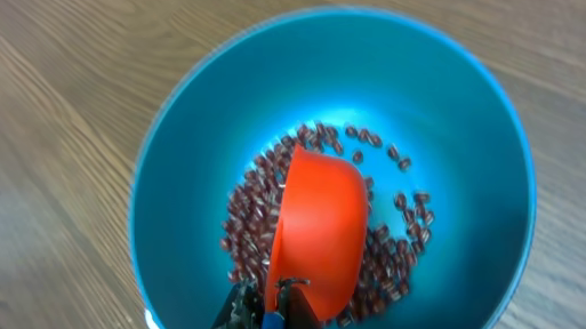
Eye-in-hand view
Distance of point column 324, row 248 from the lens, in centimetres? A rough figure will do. Looks like 12 cm.
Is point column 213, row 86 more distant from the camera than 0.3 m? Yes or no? No
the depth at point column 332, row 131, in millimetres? Roughly 220 mm.
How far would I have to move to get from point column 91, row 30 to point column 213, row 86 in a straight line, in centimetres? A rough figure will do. Approximately 29 cm.
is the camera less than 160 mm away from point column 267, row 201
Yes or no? No
